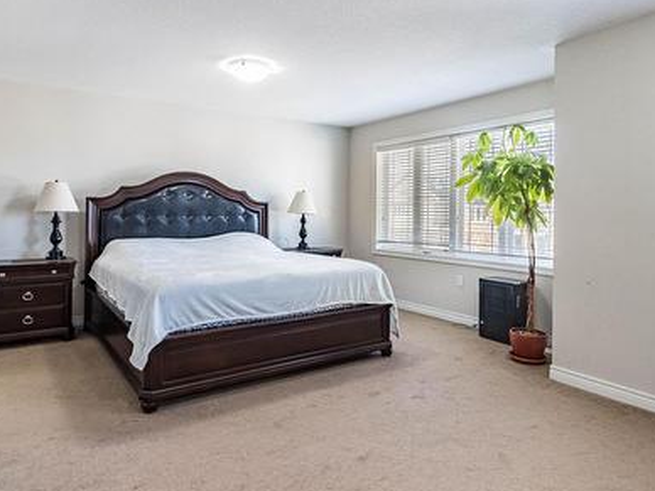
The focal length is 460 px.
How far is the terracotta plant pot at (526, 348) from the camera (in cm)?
363.1
